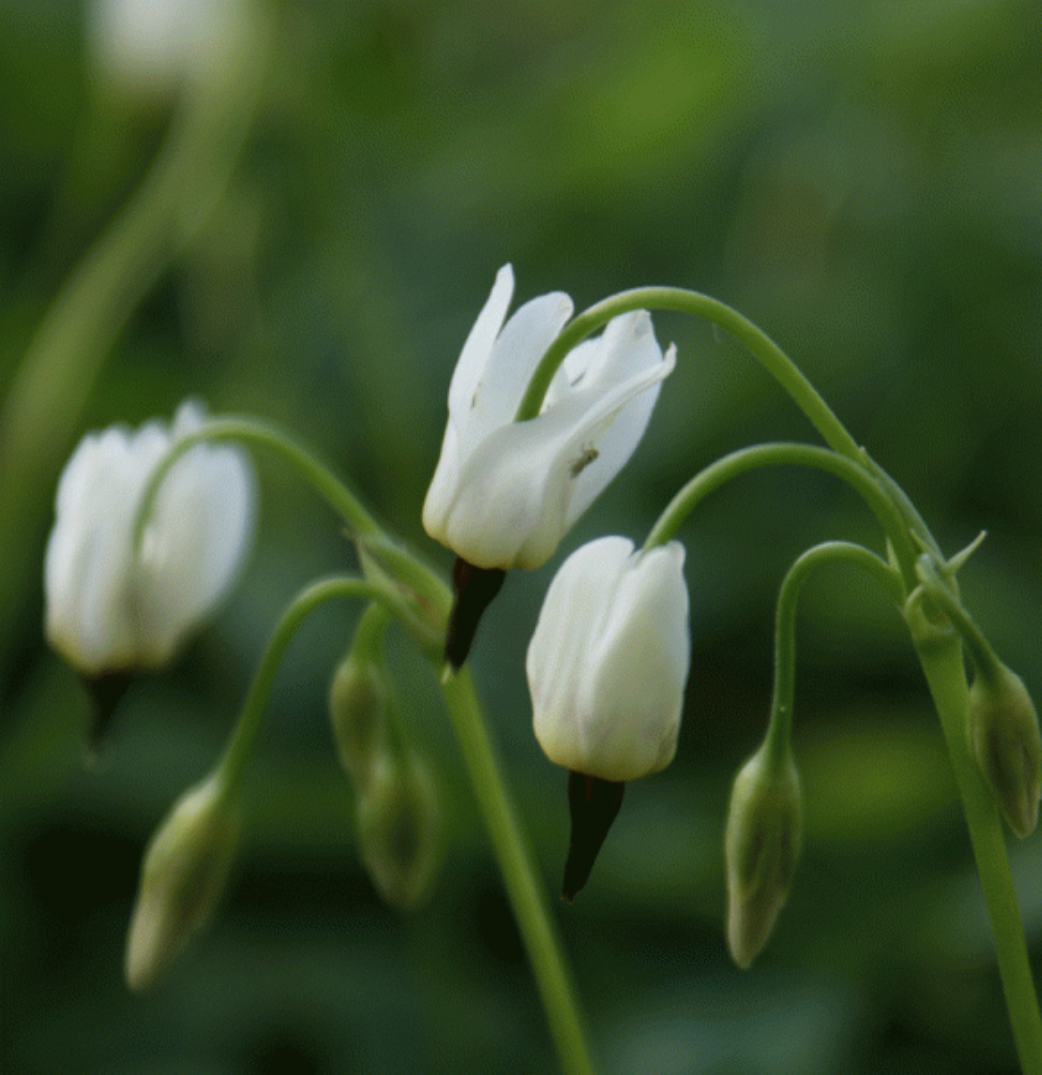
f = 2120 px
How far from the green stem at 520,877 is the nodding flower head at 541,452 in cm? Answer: Roughly 3.5 cm.
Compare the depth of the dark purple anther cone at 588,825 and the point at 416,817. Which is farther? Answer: The point at 416,817.
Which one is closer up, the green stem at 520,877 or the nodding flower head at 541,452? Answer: The nodding flower head.
